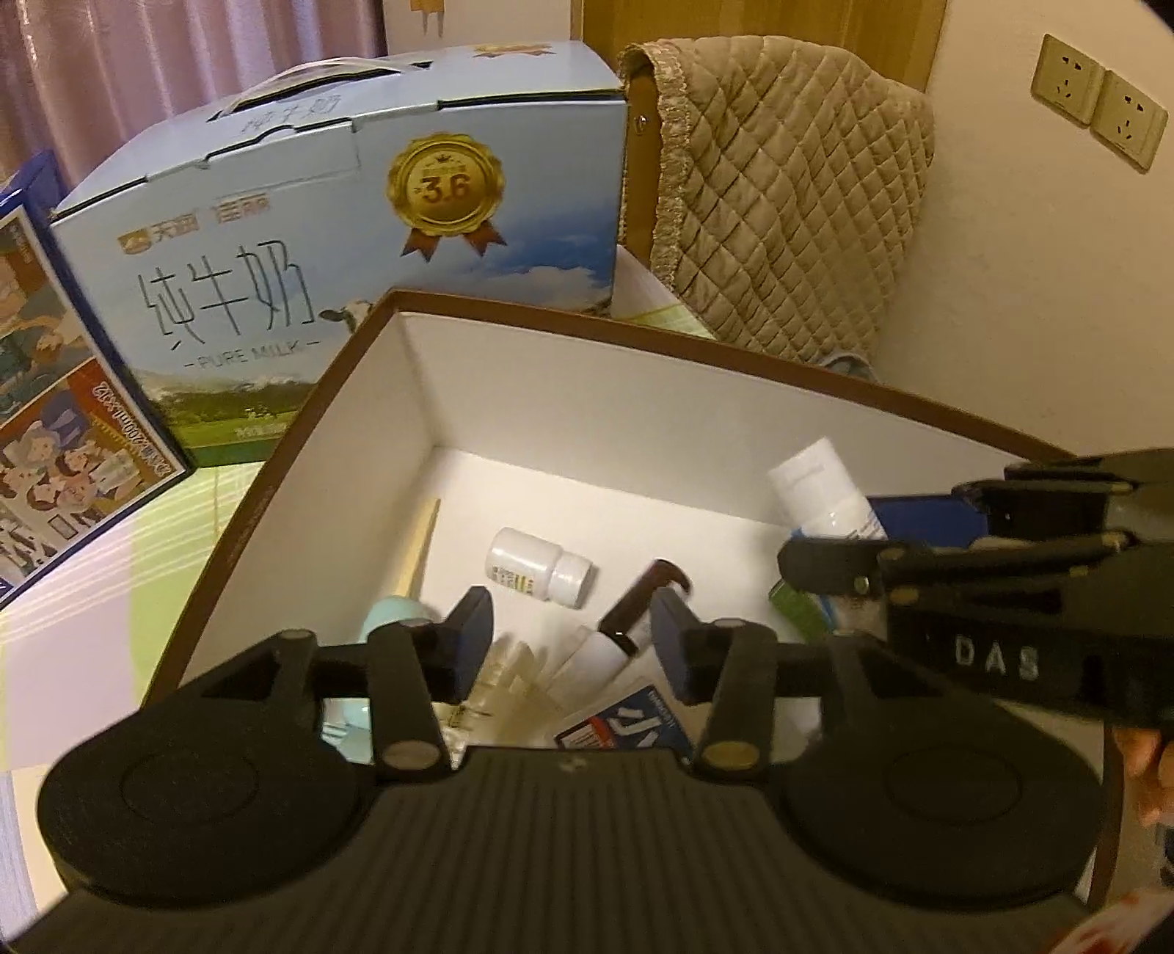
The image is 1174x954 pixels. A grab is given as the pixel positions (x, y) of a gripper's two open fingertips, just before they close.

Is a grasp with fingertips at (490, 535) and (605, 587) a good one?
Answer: Yes

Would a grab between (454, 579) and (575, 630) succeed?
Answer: No

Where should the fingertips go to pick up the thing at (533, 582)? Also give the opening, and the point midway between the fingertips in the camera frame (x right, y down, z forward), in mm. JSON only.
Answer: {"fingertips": [[521, 616], [556, 538]], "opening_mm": 46, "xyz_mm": [-17, 54, 268]}

